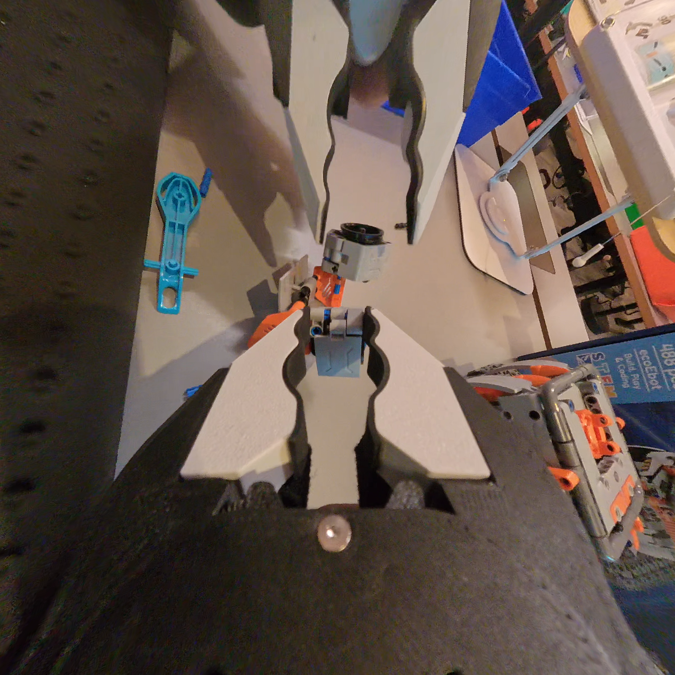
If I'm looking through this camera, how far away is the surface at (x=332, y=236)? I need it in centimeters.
18.5
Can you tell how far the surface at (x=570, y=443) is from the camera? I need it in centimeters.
15.5
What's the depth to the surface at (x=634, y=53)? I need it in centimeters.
28.2
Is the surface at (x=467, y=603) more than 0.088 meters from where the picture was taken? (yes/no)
No
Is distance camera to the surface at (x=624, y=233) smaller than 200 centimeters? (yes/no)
Yes
